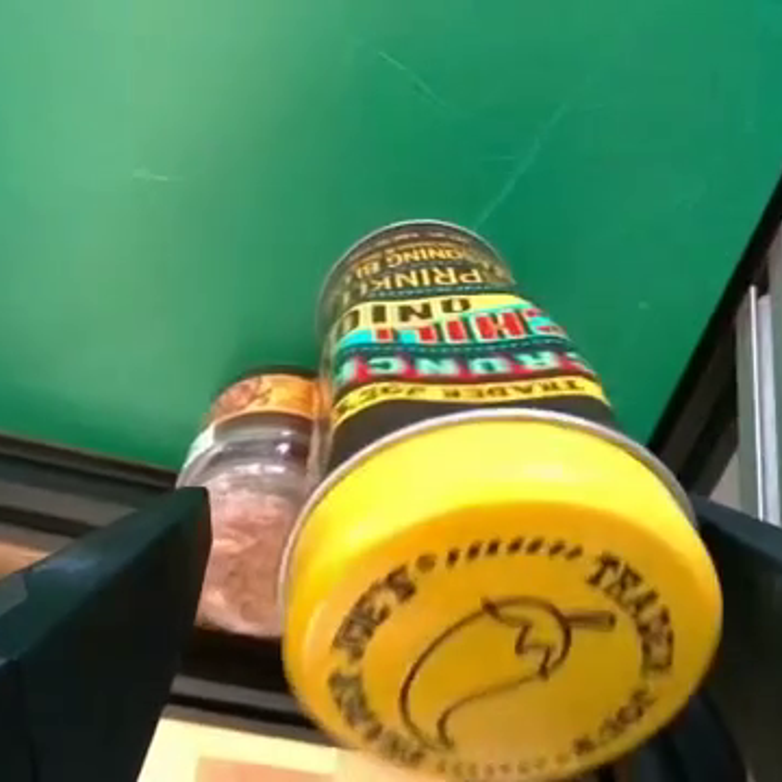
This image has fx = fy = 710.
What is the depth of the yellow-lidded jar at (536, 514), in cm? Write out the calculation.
Real size: about 4.4 cm
Edge pixels: (313, 483), (701, 538)
Size in the image = sqrt((701 - 313)^2 + (538 - 483)^2) = 392 px
Distance from the camera = focal length * real size / size in the image = 710 * 4.4 / 392 = 8.0 cm
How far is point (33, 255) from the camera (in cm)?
16.9
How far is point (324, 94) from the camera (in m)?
0.154
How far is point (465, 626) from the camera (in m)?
0.077
